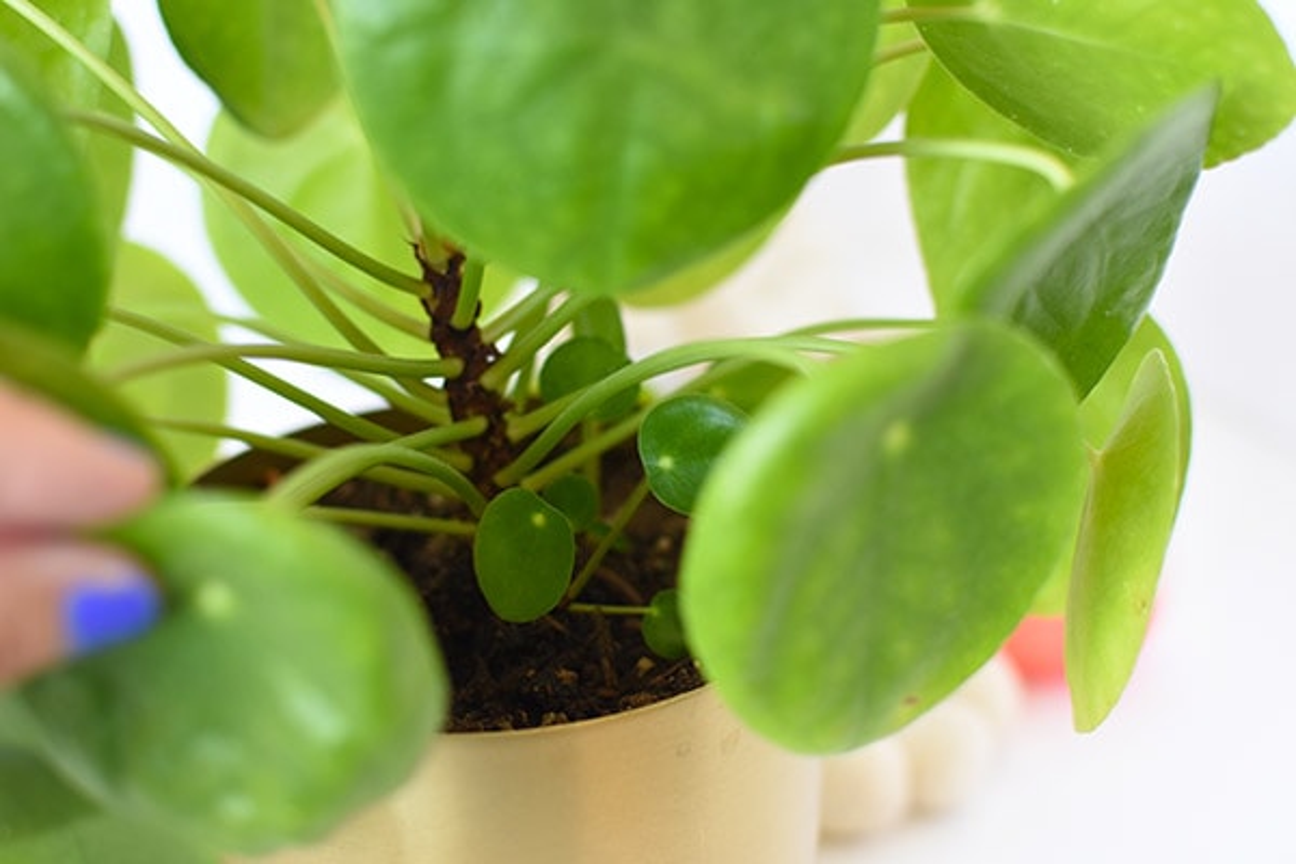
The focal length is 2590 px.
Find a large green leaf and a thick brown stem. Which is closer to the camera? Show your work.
Large green leaf: at (884, 532), depth ≈ 30.6 cm
Thick brown stem: at (471, 372), depth ≈ 41.7 cm
Depths: 30.6 < 41.7
Closer to the camera: large green leaf
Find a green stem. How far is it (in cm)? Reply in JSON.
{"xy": [251, 199], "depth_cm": 39.3}
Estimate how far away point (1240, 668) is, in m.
0.586
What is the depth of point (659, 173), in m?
0.306
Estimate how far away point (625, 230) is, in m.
0.308
